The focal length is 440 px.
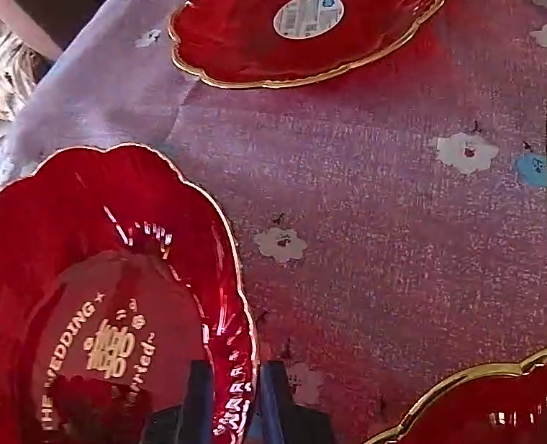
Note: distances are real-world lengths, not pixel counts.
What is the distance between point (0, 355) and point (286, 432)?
190mm

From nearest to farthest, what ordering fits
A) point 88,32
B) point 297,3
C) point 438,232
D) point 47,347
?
point 438,232
point 47,347
point 297,3
point 88,32

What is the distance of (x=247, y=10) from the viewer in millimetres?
255

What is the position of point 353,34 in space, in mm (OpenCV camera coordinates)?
(44, -100, 219)

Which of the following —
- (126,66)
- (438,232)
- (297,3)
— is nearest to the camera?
(438,232)

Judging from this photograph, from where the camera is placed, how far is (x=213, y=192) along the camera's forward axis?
20.4 cm

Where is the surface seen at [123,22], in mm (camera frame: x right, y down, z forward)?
(-113, -158, 305)

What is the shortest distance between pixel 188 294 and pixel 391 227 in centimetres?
9.1

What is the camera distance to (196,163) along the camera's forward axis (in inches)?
8.51

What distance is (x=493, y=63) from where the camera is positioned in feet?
0.598

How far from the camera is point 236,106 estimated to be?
0.735 ft

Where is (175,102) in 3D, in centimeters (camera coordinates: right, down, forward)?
(-5.5, -6.9, 24.3)

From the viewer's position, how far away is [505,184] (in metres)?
0.158

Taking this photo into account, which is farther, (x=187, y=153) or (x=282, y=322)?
(x=187, y=153)

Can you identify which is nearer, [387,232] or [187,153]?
[387,232]

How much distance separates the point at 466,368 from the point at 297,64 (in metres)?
0.166

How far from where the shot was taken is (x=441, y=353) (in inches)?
5.58

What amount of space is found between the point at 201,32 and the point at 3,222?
0.508ft

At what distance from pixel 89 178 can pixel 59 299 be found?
6.9 centimetres

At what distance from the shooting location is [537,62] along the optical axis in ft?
0.572

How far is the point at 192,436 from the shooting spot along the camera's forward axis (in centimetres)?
8.5

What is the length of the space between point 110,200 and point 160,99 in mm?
81

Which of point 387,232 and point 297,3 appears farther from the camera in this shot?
point 297,3
